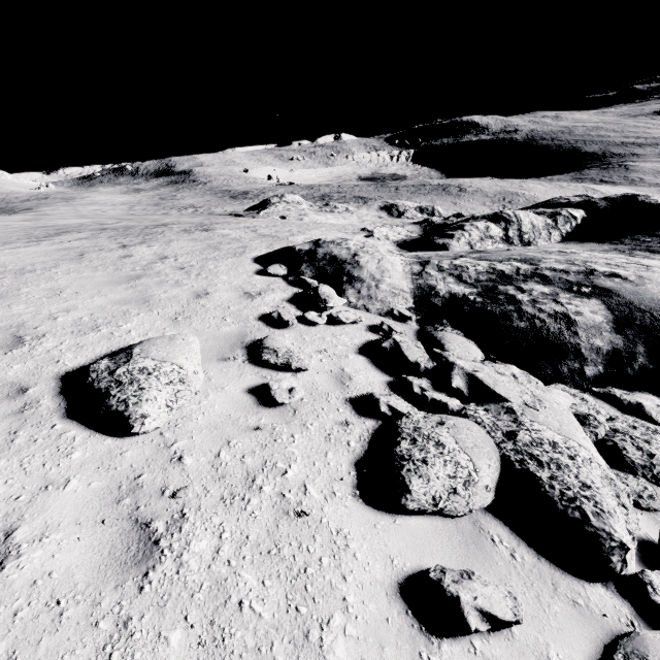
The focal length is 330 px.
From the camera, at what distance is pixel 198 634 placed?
2.28 meters

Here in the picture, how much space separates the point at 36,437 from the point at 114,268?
6410 mm

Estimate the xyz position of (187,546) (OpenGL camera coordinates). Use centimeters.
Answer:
(-120, -181, -276)

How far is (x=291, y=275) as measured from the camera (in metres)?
9.62

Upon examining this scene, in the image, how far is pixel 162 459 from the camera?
136 inches

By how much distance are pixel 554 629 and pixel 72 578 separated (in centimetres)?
379

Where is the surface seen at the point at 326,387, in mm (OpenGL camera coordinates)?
(-56, -889, -5125)

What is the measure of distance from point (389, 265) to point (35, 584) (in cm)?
887

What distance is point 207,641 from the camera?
223 centimetres

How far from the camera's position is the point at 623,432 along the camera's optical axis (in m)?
4.91

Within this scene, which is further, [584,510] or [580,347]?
[580,347]

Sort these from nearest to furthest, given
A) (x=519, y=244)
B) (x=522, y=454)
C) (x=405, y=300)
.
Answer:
1. (x=522, y=454)
2. (x=405, y=300)
3. (x=519, y=244)

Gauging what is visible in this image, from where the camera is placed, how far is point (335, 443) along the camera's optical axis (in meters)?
4.09

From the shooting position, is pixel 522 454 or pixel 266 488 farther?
pixel 522 454

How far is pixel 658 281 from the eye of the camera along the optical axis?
27.4 feet

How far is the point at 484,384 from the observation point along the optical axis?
5270 mm

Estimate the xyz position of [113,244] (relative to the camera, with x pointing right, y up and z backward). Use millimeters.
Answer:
(-7375, 2904, -11266)

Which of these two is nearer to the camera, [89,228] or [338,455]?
[338,455]

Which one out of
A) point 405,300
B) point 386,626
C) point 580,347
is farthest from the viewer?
point 405,300

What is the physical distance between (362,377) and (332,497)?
238 cm

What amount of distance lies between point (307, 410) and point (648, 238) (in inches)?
882

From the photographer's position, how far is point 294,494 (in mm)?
3369

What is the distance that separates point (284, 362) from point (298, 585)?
309 cm
